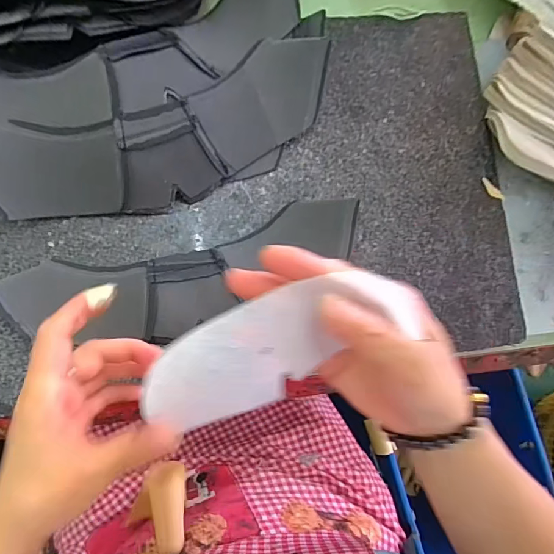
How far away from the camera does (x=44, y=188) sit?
33.7 centimetres

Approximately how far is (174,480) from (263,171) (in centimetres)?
29.1

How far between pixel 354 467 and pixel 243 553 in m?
0.21

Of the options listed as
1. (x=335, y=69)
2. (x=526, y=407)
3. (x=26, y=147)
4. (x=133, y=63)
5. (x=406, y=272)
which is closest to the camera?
(x=26, y=147)

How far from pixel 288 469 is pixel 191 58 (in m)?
0.40

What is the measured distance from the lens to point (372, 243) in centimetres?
40.8

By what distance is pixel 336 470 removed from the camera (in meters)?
0.43

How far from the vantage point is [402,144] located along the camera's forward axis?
44.3 centimetres

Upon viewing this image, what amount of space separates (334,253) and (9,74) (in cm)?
31.1

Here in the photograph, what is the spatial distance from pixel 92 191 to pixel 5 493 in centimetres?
24.5

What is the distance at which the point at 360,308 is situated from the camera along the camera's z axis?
215 millimetres

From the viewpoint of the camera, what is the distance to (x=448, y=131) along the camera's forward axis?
1.503ft

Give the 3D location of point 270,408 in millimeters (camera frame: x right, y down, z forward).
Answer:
(-9, 163, 486)

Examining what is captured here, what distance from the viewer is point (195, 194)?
1.241ft

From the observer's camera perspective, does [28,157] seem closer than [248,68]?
Yes

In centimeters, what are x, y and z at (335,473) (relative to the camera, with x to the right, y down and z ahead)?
(6.2, 21.4, 42.6)

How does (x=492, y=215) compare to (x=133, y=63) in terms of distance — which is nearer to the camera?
(x=133, y=63)

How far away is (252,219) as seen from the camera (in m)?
0.39

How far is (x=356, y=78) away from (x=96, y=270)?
1.006ft

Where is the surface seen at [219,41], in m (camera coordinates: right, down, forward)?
(-0.055, -0.200, 0.404)

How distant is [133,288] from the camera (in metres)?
0.34

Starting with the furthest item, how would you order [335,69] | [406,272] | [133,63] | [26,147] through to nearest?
1. [335,69]
2. [406,272]
3. [133,63]
4. [26,147]
